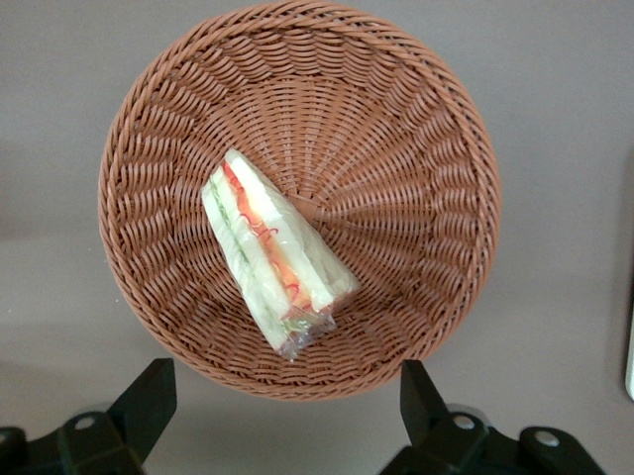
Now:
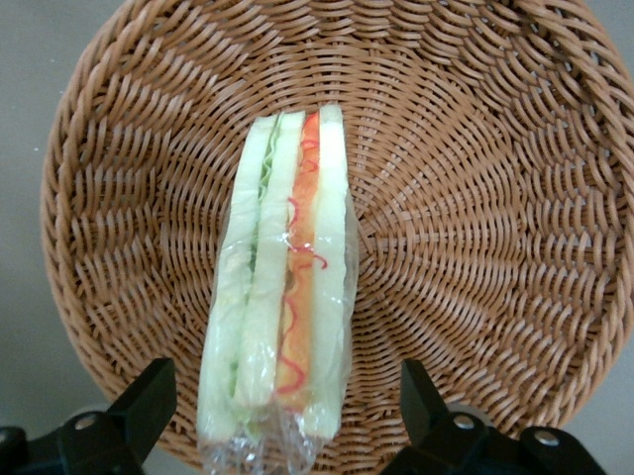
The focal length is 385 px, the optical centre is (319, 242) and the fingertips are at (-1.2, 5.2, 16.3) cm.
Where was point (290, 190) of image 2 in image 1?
[237, 210]
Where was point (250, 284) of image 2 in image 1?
[250, 268]
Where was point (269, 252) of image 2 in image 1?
[249, 246]
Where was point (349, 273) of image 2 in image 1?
[292, 227]
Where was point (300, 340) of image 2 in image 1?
[286, 272]
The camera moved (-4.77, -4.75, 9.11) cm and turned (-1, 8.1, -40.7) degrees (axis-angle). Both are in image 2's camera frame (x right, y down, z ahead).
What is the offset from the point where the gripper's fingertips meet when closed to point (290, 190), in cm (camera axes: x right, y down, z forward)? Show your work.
Same point in image 1: (237, 210)
Lens distortion: small
With the camera's turn undone = (237, 210) rotated by (1, -8.1, 40.7) degrees = (228, 136)
Disparity in x = 228 - 290 = -62 px
Pixels from centre = 228 - 319 = -91 px
Depth = (focal length * move right - pixels from centre * move ahead) / disparity = (385 * (-4.77) - (-91) * 9.11) / (-62) = (-1836.45 - (-829.01)) / (-62) = -1007.44 / (-62) = 16.2 cm
Right of the camera = (x - centre x) * depth / focal length = (290 - 319) * 16.2 / 385 = -1.2 cm
Down from the camera = (y - centre y) * depth / focal length = (190 - 242) * 16.2 / 385 = -2.2 cm
From the fingertips = (right, down, depth) - fingertips = (-1.2, -2.2, 16.2) - (-1.2, 5.2, 16.3) = (0.0, -7.4, -0.1) cm
Is that point where the fingertips would close? no
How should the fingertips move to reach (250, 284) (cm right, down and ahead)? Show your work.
Same point in image 1: (250, 268)
Lens distortion: small
With the camera's turn undone = (250, 268) rotated by (1, -8.1, 40.7) degrees = (199, 190)
Disparity in y = 190 - 284 = -94 px
Pixels from centre = 190 - 242 = -52 px
Depth = (focal length * move down - pixels from centre * move ahead) / disparity = (385 * (-4.75) - (-52) * 9.11) / (-94) = (-1828.75 - (-473.72)) / (-94) = -1355.03 / (-94) = 14.4 cm
Right of the camera = (x - centre x) * depth / focal length = (250 - 319) * 14.4 / 385 = -2.6 cm
Down from the camera = (y - centre y) * depth / focal length = (284 - 242) * 14.4 / 385 = 1.6 cm
From the fingertips = (right, down, depth) - fingertips = (-2.6, 1.6, 14.4) - (-1.2, 5.2, 16.3) = (-1.4, -3.6, -1.9) cm
Is that point where the fingertips would close? no
